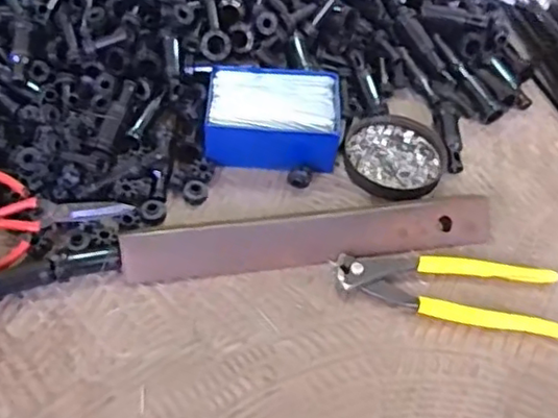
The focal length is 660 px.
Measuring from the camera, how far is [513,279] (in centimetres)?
50.5

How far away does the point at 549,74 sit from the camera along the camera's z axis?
64.8cm

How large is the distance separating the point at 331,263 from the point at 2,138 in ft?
0.940

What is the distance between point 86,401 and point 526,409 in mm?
289

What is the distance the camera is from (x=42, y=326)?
457 mm

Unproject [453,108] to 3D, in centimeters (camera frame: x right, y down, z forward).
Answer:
(16.0, -9.2, 60.7)

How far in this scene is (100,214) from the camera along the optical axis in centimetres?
49.3

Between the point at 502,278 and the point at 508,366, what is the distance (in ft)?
0.239

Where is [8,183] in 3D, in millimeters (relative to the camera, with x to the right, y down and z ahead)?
(-208, -19, 505)

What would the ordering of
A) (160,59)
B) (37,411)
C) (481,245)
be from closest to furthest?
(37,411), (481,245), (160,59)

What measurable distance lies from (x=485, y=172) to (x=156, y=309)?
0.305 m

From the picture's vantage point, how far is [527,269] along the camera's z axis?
50.5cm

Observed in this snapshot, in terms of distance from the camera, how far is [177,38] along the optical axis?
58.3 centimetres

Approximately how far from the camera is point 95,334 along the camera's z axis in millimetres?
452

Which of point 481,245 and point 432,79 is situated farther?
point 432,79

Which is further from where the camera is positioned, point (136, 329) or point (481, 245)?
point (481, 245)

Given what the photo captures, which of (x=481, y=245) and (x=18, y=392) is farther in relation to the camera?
(x=481, y=245)

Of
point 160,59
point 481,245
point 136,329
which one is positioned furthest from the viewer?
point 160,59

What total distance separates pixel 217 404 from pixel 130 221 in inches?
6.36

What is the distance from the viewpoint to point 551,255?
52.1cm

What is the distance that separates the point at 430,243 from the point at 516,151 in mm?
145

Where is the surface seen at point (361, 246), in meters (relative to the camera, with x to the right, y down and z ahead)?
(0.063, 0.029, 0.504)

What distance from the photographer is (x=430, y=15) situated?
641 mm
